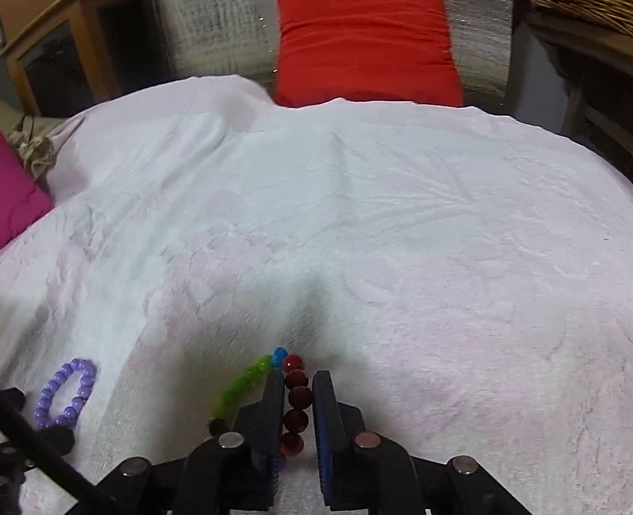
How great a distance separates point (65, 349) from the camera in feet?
0.588

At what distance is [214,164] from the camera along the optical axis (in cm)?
35.8

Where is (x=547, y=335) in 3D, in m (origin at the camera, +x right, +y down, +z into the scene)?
(0.145, 0.043, 0.154)

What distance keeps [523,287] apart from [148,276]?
270mm

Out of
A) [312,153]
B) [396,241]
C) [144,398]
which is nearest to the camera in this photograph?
[144,398]

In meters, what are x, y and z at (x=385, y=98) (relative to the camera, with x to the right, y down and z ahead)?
(0.142, -0.323, 0.574)

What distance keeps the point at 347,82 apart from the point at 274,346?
1.919 feet

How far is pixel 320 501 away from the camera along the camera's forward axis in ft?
0.349

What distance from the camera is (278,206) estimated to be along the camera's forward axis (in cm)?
26.3

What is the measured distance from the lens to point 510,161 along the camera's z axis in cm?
31.6

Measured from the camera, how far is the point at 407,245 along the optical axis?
21.2 centimetres

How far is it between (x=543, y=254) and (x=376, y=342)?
0.531ft

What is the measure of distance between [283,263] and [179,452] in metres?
0.131

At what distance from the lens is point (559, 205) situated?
25.2 cm

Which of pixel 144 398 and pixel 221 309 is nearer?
pixel 144 398

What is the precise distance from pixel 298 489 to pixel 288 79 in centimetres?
69.6

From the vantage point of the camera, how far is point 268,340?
0.549ft

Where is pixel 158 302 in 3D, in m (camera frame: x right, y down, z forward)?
(-0.108, 0.029, 0.196)

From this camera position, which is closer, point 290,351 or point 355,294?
point 290,351

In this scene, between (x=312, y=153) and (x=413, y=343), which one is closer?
(x=413, y=343)

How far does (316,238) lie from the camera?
0.222 metres

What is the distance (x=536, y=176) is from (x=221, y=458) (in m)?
0.389

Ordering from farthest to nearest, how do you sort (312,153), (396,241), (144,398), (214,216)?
(312,153), (214,216), (396,241), (144,398)
